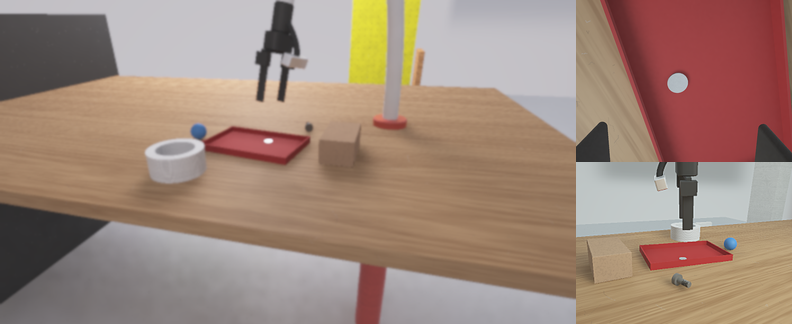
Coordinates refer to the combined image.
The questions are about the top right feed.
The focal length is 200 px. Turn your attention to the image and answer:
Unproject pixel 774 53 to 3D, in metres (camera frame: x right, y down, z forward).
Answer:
(0.089, -0.027, 0.195)

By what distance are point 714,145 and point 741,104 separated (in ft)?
0.176

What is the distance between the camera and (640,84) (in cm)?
17.8

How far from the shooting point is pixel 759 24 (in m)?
0.183

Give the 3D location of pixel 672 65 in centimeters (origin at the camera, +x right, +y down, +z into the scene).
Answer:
(-1.0, -1.4, 17.9)

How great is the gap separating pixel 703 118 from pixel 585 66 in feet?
0.389

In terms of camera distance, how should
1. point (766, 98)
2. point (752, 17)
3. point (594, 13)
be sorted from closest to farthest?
point (594, 13), point (752, 17), point (766, 98)

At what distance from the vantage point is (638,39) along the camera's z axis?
0.549 feet

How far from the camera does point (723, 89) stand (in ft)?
0.642

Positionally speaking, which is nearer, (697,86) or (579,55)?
(579,55)

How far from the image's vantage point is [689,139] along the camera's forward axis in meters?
0.205

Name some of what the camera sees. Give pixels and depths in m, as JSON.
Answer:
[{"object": "tray", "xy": [716, 69], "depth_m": 0.189}, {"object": "coin", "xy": [677, 82], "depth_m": 0.183}]

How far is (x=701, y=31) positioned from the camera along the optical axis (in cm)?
17.5

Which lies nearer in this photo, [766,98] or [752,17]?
[752,17]

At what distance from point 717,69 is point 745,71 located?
29 mm

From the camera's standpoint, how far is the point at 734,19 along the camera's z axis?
17.8 cm

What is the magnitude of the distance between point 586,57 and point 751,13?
0.148m

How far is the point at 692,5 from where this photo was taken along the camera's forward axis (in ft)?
0.550
